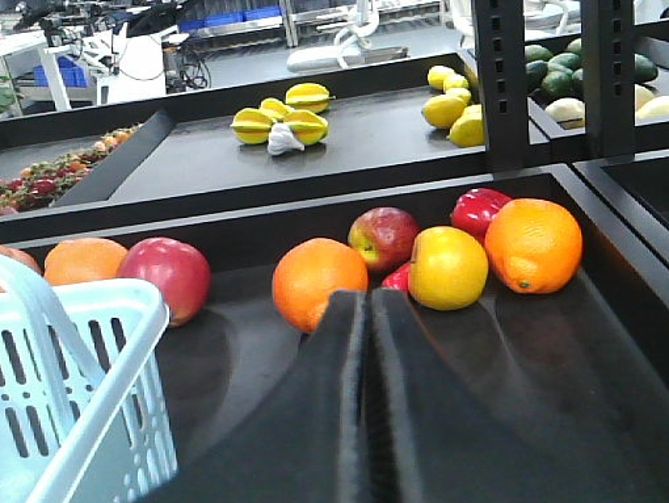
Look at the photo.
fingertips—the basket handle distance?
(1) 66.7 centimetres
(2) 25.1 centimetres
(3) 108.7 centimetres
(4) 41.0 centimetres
(2) 25.1 centimetres
